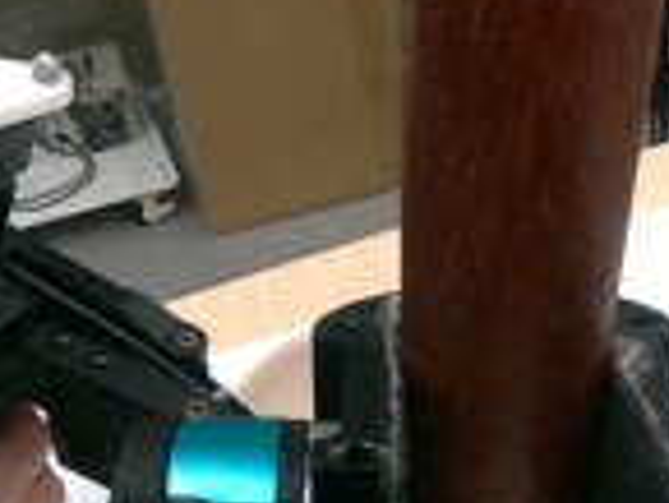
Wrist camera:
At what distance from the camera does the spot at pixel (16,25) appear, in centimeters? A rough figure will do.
249 cm
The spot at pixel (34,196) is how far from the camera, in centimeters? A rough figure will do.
211 cm
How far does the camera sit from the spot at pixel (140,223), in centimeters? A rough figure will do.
210 cm
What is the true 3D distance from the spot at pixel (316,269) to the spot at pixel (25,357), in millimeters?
401 mm
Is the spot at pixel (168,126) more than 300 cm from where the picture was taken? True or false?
false
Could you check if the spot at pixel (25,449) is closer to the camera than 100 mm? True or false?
false
